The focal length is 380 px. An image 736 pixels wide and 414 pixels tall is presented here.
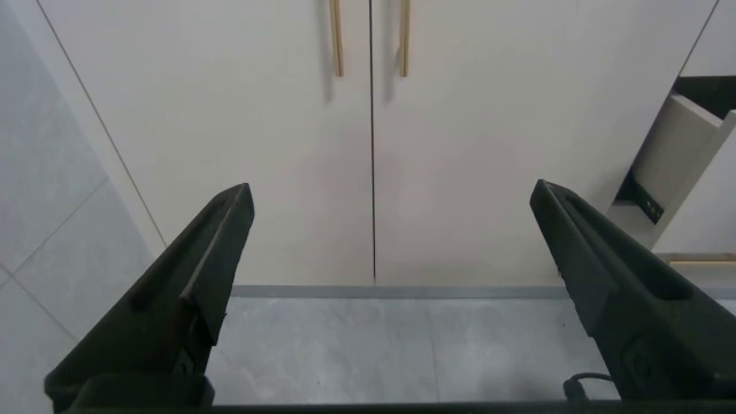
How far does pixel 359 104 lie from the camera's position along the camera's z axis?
0.525 meters

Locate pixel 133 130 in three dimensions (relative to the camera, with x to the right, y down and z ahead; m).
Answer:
(-0.348, -0.128, 0.559)

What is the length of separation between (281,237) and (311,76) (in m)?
0.313

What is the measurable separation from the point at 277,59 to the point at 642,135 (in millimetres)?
533

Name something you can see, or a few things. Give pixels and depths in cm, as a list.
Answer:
- double cabinet doors [368, 138]: 56.0 cm
- floor [380, 345]: 79.5 cm

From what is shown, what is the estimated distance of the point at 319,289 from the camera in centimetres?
85.9

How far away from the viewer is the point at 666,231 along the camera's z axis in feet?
1.722

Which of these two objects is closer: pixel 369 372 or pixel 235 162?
pixel 235 162

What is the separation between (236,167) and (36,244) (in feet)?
0.925

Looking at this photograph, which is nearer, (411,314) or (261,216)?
(261,216)

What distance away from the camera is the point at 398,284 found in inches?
30.72

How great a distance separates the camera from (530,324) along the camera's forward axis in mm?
821

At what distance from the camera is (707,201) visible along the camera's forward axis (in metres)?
0.478

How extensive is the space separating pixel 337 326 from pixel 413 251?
0.855ft

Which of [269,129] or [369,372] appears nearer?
[269,129]

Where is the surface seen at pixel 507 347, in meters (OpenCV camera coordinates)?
(0.300, 0.279, 0.781)

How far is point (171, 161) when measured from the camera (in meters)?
0.593

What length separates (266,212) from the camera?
65.8 centimetres
